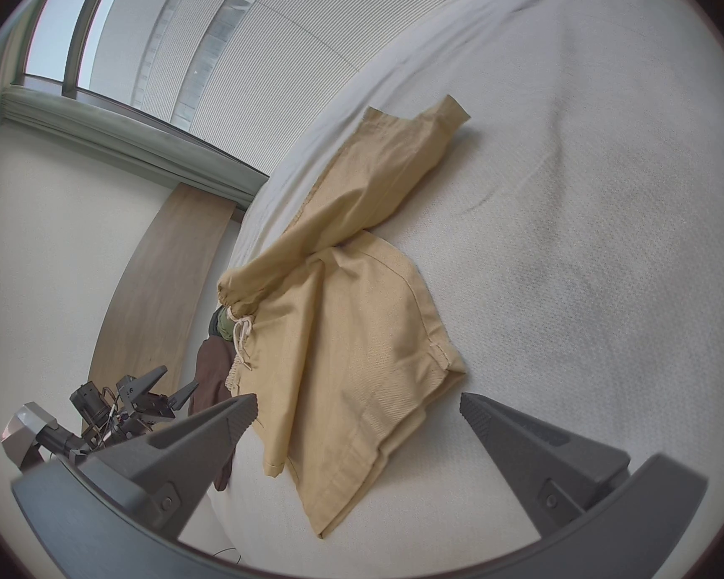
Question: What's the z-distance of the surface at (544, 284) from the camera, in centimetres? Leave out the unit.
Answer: 8.6

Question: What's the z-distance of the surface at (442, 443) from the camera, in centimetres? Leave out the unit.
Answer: 9.9

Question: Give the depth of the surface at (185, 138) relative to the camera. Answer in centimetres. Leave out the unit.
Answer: 80.4

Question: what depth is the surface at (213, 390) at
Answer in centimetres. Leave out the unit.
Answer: 37.6

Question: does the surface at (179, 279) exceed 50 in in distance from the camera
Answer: no

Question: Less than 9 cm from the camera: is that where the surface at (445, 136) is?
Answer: no

